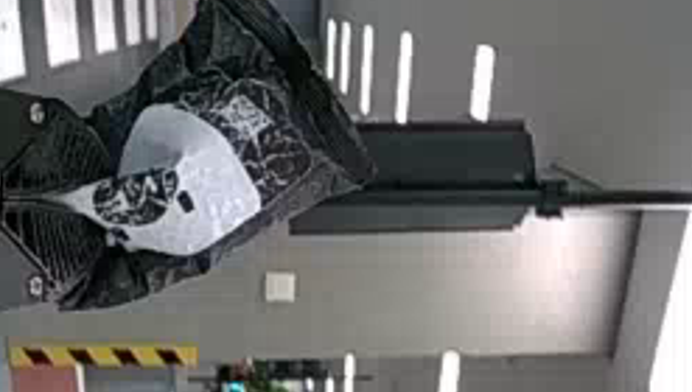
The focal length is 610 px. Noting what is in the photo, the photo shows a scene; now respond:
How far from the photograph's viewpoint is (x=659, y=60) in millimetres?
2523

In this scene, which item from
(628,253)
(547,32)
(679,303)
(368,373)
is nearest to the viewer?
(679,303)

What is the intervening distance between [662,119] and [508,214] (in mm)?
1085

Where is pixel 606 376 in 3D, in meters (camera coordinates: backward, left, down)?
(-2.859, -1.188, 0.831)

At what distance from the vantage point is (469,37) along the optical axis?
15.336 ft

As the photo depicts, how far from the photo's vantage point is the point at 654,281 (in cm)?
255.0

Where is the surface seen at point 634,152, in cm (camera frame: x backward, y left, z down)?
(-267.9, -122.5, -18.5)

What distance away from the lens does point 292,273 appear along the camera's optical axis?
2.493 meters

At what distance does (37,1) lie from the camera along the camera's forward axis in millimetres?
2787

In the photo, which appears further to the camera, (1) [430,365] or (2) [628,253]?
(1) [430,365]

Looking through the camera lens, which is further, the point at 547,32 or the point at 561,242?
the point at 547,32

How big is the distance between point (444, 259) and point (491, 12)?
2381mm

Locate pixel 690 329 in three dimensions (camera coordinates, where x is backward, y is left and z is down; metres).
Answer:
(-2.312, -1.261, 0.491)

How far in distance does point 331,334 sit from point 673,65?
1728mm

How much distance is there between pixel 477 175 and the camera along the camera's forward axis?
175.0 cm

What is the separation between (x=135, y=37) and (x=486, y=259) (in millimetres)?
3706

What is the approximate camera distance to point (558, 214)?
69.40 inches

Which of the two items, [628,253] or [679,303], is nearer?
[679,303]

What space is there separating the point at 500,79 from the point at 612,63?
1291 millimetres

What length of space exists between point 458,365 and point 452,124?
133.04 inches

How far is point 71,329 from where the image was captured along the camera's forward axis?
2420mm

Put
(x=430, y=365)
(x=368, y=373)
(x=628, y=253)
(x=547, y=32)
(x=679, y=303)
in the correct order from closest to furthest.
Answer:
(x=679, y=303) < (x=628, y=253) < (x=547, y=32) < (x=430, y=365) < (x=368, y=373)

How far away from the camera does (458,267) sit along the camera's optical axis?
2.588 meters
